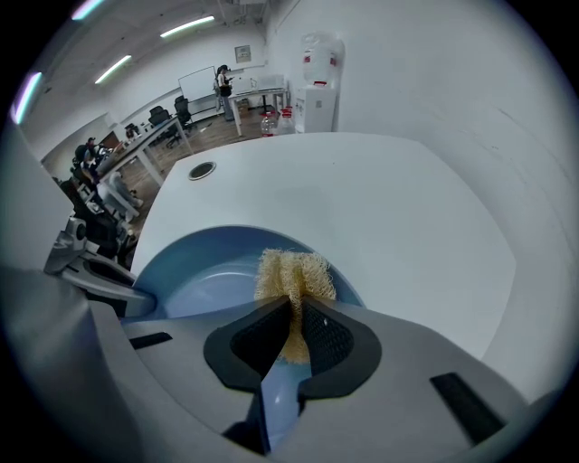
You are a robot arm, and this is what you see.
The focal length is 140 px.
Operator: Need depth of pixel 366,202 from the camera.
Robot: 19.4 cm
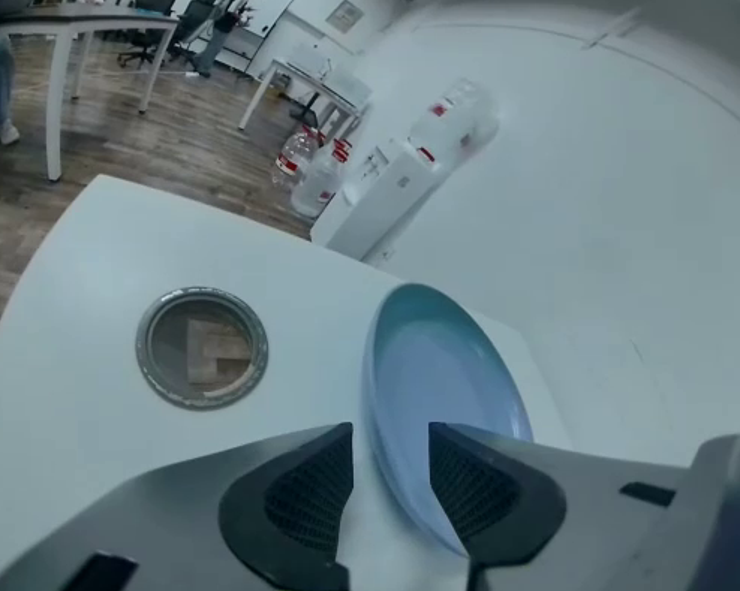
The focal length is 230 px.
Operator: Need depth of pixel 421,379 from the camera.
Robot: 19.0 cm
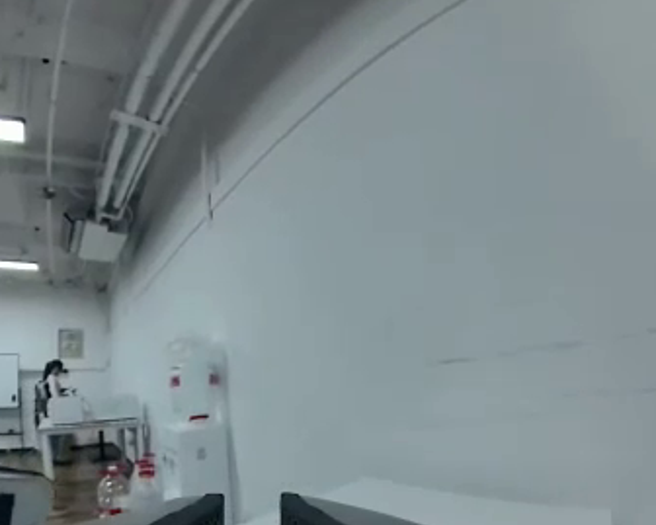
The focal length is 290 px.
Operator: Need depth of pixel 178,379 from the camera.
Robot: 125.9 cm
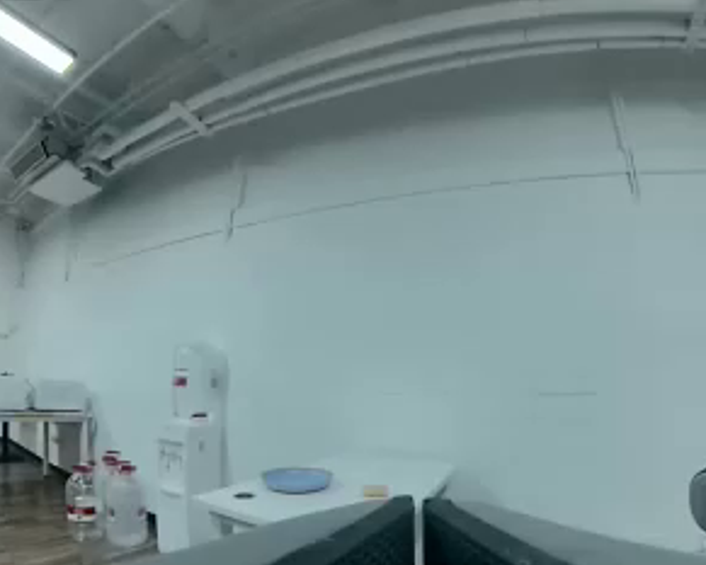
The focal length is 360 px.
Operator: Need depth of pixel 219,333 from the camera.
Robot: 235.0 cm
